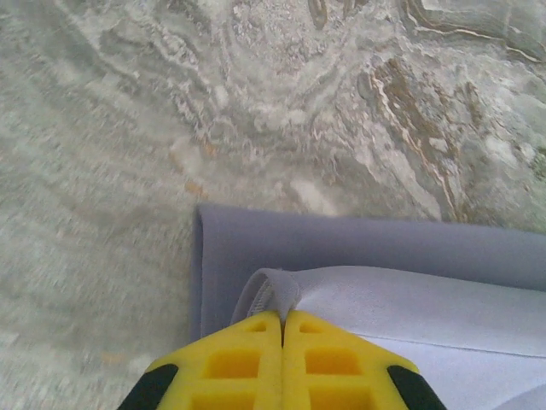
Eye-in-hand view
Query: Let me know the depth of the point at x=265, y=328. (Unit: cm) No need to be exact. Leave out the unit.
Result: 8
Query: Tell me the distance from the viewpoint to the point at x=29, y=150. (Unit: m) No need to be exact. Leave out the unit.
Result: 0.13
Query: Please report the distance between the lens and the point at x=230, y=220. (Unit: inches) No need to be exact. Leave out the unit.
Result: 6
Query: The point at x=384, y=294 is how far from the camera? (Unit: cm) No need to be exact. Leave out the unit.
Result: 15
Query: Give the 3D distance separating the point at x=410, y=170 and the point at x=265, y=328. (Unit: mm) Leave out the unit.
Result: 159
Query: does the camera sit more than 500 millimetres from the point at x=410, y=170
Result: No
